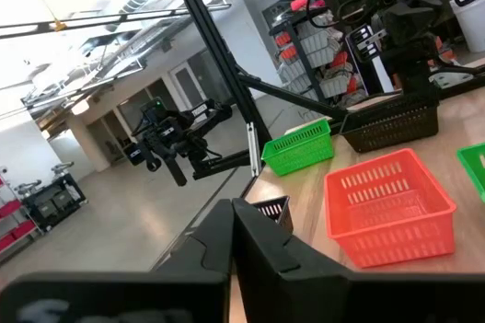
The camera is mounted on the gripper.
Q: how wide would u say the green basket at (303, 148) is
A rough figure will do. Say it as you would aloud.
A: one hundred thirty-three millimetres
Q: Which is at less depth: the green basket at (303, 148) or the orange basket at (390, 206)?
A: the orange basket
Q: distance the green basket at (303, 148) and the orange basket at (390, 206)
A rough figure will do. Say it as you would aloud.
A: two hundred forty-five millimetres
